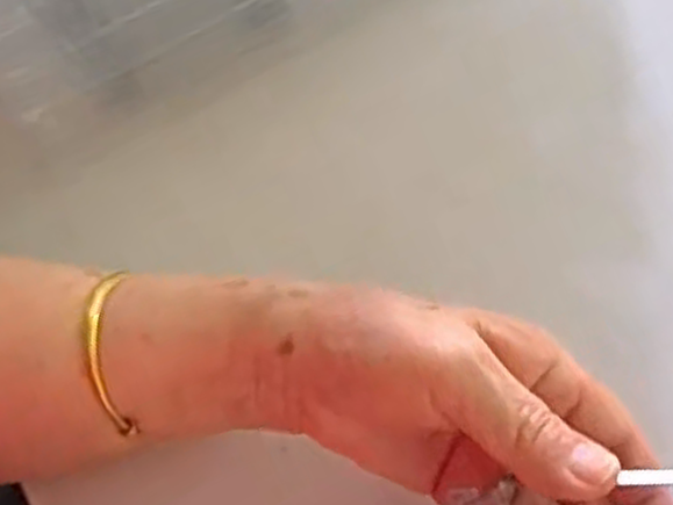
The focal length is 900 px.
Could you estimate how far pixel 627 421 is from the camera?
31.7cm

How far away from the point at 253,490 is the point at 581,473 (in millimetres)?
169

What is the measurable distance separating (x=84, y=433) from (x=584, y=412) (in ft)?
0.634

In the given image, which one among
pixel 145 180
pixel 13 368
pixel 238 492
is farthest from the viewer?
pixel 145 180

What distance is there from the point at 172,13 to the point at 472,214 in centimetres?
16.6

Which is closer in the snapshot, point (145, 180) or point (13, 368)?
point (13, 368)

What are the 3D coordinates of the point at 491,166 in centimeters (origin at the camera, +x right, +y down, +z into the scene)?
(7.7, -4.2, 43.8)

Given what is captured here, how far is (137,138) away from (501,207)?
0.600 feet

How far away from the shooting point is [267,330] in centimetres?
33.5

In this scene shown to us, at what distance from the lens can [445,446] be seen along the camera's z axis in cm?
33.8

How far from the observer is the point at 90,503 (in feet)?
1.307

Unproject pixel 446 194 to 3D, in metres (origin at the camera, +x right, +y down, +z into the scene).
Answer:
(0.055, -0.028, 0.435)

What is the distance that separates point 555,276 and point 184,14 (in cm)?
21.0

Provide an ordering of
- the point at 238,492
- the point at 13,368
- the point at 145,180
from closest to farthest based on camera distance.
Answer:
the point at 13,368
the point at 238,492
the point at 145,180

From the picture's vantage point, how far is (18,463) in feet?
1.253

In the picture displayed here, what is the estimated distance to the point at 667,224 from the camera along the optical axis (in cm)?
40.9

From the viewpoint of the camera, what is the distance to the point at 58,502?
39.7cm

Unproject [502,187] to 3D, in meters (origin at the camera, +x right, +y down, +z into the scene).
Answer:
(0.082, -0.032, 0.433)

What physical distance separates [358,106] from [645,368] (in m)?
0.189

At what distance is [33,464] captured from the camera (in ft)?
1.254

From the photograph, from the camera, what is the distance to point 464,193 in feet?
1.425
